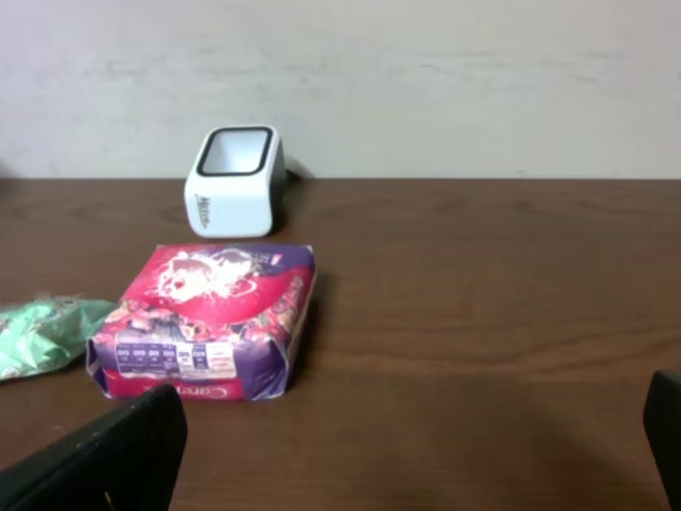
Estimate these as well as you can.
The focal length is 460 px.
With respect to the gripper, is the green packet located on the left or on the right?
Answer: left
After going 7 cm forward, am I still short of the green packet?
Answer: yep
